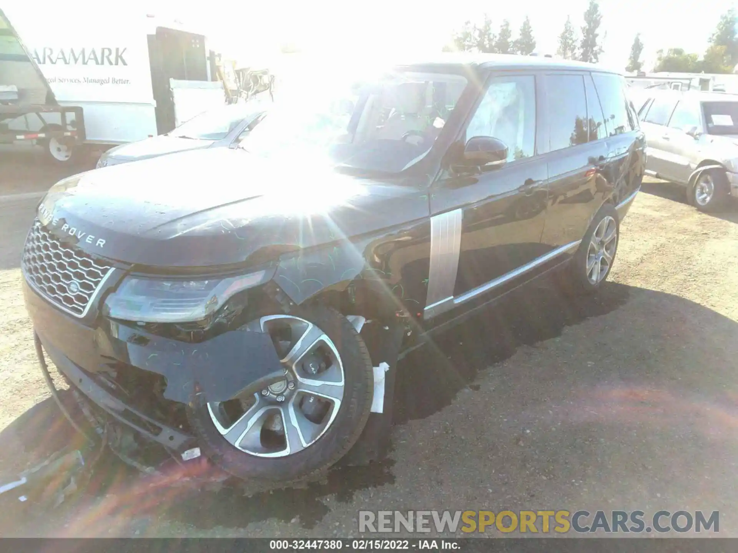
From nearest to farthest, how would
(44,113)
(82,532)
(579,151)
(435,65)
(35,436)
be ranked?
(82,532) → (35,436) → (435,65) → (579,151) → (44,113)

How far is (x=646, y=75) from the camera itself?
22672 millimetres

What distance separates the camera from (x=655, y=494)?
104 inches

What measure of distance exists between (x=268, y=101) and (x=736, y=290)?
232 inches

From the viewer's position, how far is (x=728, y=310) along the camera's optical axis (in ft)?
16.0

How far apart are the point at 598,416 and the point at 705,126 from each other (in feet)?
26.5

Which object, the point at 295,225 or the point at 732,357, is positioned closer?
the point at 295,225

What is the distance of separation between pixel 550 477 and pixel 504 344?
4.81 feet

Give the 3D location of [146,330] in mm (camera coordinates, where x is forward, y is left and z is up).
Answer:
(2170, 880, -215)

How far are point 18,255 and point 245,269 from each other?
431 centimetres

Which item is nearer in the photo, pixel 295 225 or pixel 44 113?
pixel 295 225

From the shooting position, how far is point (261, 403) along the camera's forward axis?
2.42 metres

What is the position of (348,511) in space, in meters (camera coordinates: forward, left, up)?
(2.45, 0.09, -1.05)

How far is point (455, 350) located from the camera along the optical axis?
3949 millimetres

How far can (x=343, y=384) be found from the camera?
8.13 ft

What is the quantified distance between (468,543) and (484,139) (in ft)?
6.55

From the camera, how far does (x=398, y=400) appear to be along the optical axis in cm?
330

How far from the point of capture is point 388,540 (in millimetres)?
2330

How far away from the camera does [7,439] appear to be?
2742mm

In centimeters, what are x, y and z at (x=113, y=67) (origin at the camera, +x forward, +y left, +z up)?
(1078, 501, 412)

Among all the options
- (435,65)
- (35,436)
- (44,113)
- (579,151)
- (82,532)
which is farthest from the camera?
(44,113)

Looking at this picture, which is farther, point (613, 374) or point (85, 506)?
point (613, 374)

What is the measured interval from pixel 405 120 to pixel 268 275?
158cm
